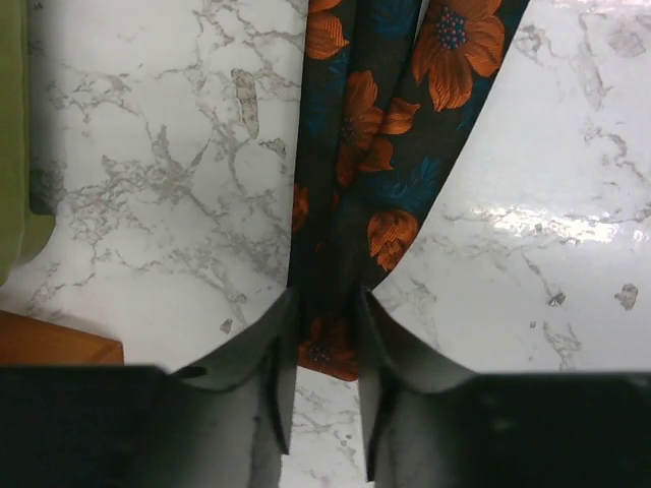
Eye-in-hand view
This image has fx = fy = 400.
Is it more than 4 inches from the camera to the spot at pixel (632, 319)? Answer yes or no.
Yes
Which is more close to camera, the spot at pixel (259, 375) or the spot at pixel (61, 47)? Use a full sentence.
Of the spot at pixel (259, 375) and the spot at pixel (61, 47), the one in front from the camera's view is the spot at pixel (259, 375).
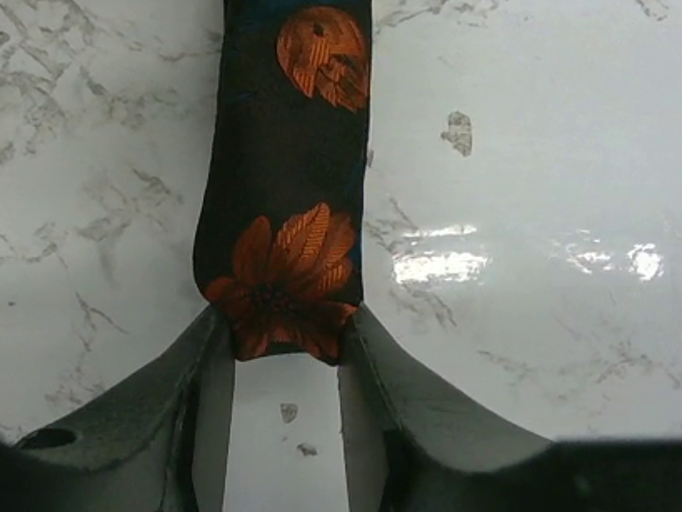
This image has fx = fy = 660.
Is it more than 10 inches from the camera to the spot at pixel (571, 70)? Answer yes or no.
No
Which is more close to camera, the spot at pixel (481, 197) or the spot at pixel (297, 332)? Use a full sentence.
Of the spot at pixel (481, 197) and the spot at pixel (297, 332), the one in front from the camera's view is the spot at pixel (297, 332).
